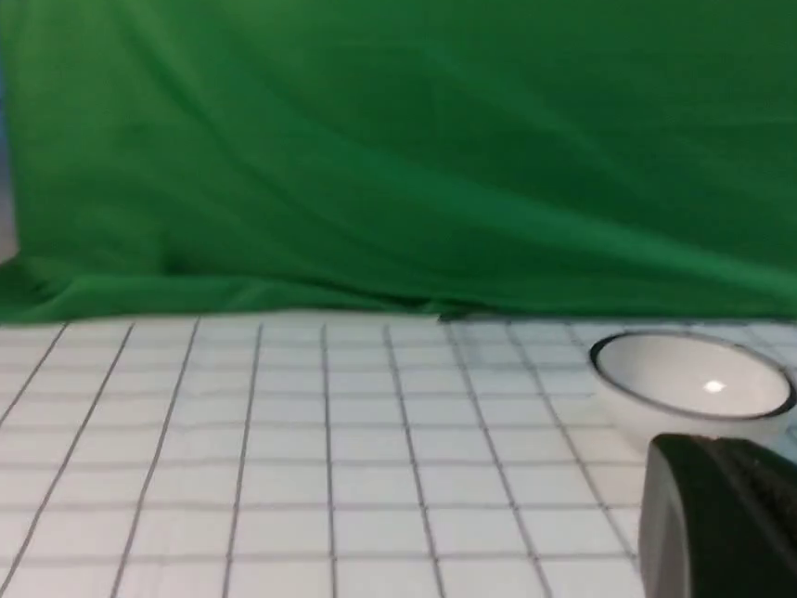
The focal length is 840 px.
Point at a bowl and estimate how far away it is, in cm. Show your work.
Location: (687, 383)
Edge pixels: (598, 395), (793, 379)
Size in the image = √((793 - 598)² + (395 - 379)²) = 196 px
True size ≈ 11.4 cm
Distance = focal length · true size / size in the image = 840 · 11.4 / 196 = 48.9 cm
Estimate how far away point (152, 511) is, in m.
0.429
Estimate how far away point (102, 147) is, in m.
0.630
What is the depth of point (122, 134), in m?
0.628
